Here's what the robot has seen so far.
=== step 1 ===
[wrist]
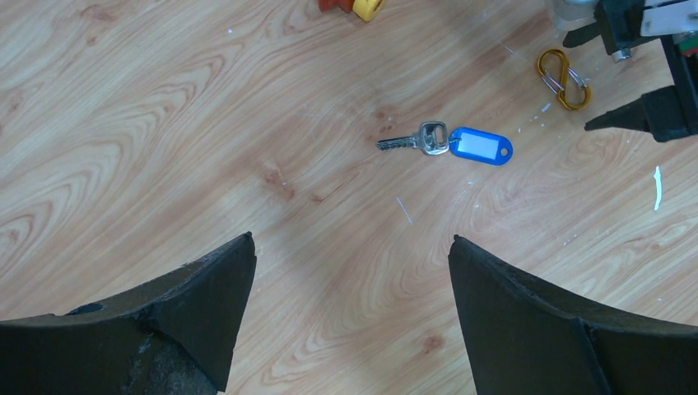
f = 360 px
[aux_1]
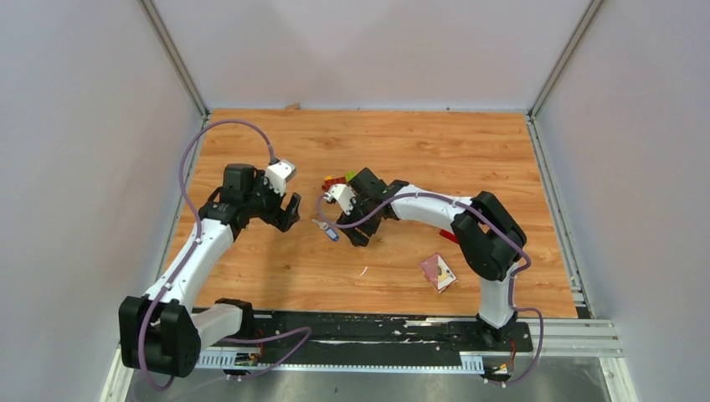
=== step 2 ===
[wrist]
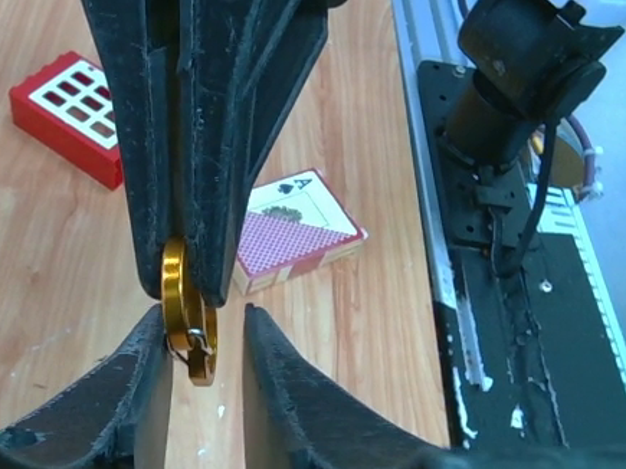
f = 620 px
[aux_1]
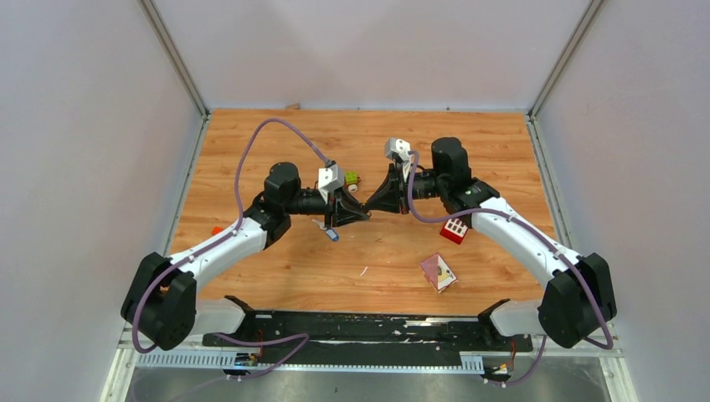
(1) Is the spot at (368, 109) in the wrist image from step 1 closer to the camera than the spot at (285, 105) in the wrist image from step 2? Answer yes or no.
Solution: no
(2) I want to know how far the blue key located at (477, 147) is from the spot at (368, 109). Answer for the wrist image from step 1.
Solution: 3.4 in
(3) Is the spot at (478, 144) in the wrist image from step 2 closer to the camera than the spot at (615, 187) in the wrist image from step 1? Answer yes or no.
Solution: no
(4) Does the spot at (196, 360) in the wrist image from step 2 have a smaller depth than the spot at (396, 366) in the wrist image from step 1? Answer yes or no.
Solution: yes
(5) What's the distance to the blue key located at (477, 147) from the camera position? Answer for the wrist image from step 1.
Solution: 10.4 in
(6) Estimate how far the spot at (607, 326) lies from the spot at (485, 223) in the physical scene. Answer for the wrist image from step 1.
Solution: 8.4 in
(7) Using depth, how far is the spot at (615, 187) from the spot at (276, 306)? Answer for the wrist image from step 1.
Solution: 10.8 in
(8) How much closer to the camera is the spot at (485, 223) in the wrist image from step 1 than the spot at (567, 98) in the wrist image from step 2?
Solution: 7.1 in
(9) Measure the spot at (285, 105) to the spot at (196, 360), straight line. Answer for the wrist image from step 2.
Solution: 2.4 in
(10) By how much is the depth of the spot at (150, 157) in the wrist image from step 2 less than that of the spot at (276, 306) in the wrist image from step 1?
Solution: 6.4 in
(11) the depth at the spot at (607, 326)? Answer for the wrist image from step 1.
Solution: 2.5 in
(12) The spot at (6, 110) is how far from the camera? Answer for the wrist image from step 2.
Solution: 17.1 in
